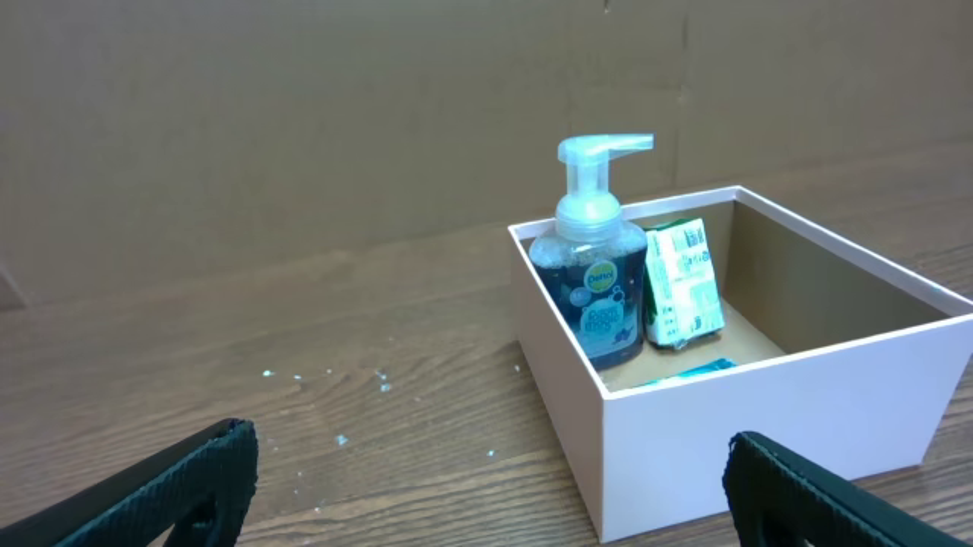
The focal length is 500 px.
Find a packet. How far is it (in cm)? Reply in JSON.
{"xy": [680, 284], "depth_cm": 36.2}
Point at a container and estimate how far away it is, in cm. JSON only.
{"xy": [760, 411], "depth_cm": 21.9}
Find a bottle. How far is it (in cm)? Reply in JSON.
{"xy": [599, 289], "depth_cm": 32.6}
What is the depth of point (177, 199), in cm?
54.9
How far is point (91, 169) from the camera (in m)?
0.519
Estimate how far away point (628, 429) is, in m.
0.211
